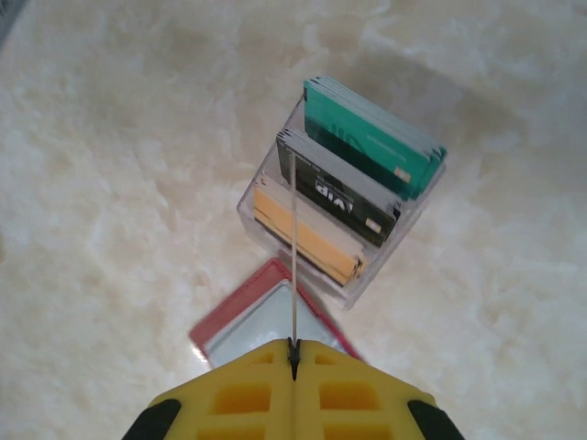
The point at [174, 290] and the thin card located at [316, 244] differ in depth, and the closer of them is the thin card located at [316, 244].
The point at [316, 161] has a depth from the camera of 22.2 cm.
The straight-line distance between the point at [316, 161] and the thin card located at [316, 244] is 5.5 cm.
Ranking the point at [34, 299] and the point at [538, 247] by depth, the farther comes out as the point at [34, 299].
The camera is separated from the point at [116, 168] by 34.9 cm.
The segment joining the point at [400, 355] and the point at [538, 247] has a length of 12.2 cm.
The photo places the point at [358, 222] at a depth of 24.4 cm.
